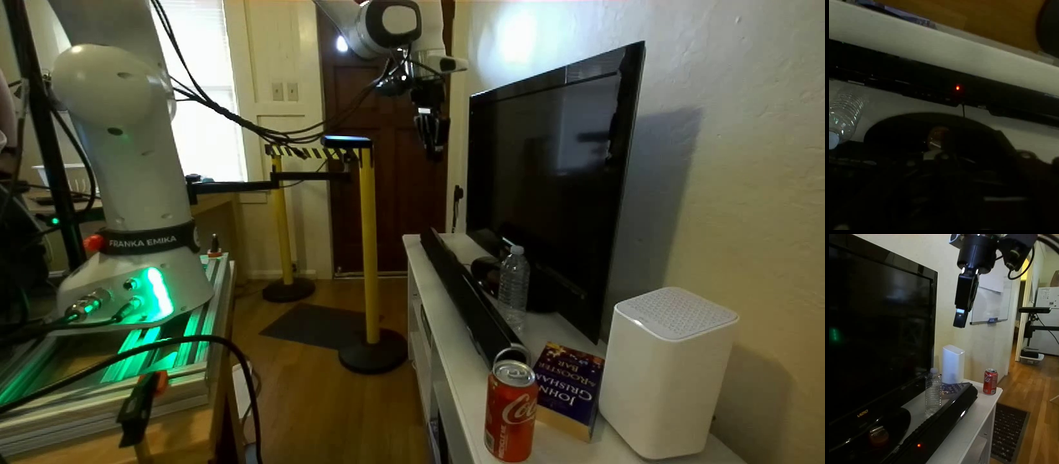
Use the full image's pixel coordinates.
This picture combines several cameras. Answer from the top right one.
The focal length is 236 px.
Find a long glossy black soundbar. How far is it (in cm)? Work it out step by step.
Location: (903, 74)
Endpoints: (924, 100), (932, 65)
Apparent size = sqrt((932 - 924)^2 + (100 - 65)^2) = 36 px
Real size ≈ 7.2 cm
Depth = focal length * real size / apparent size = 236 * 7.2 / 36 = 47.2 cm
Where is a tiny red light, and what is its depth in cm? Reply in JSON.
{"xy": [957, 88], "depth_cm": 47.4}
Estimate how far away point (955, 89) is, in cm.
47.3
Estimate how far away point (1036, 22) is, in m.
1.059
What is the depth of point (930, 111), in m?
0.580
